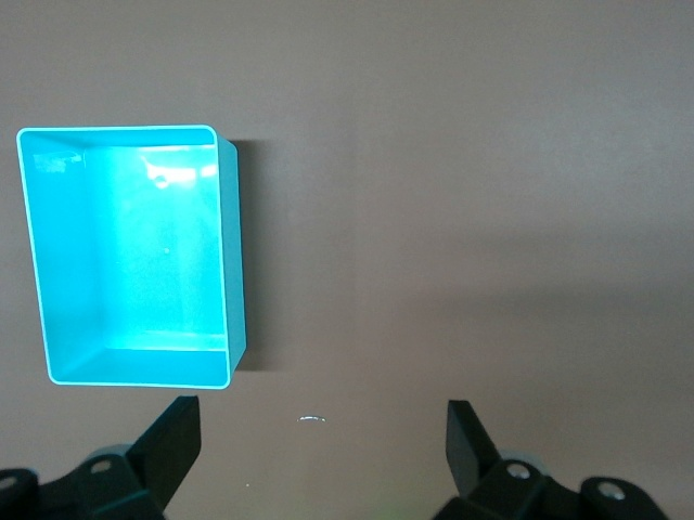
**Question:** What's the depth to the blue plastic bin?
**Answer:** 60.5 cm

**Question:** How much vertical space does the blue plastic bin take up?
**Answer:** 9.4 cm

